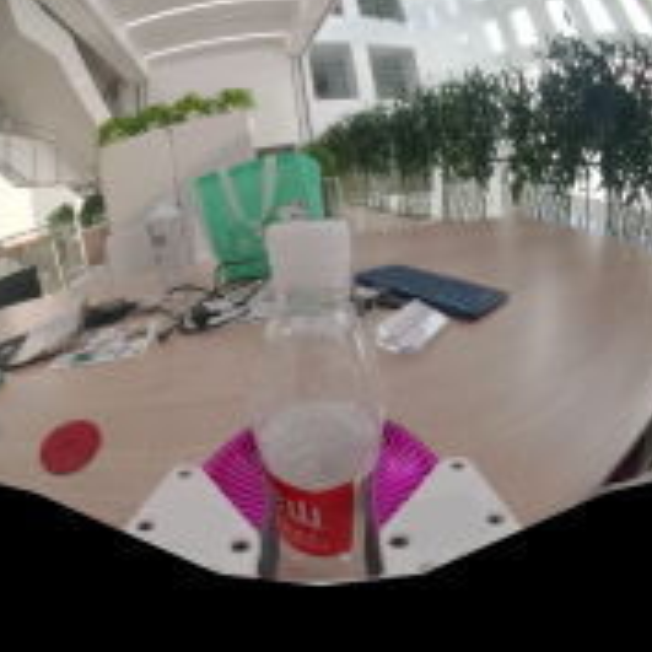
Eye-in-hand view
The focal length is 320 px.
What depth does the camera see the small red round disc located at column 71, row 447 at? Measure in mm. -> It's about 230 millimeters away.
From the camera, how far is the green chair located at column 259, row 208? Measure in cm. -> 61 centimeters or so.
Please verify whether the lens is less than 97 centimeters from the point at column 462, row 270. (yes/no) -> yes
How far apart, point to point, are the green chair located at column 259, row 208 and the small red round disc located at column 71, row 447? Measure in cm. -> Best guess: 54 centimeters.
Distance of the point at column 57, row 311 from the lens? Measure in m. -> Around 0.66 meters.
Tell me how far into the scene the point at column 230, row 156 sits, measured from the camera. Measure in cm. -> 242 centimeters, roughly.
